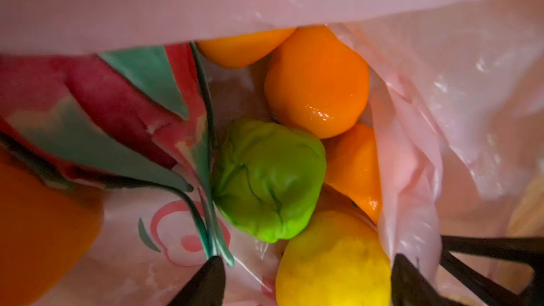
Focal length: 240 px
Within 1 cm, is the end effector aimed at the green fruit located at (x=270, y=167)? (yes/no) No
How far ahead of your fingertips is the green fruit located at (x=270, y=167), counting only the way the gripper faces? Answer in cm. Around 4.6 cm
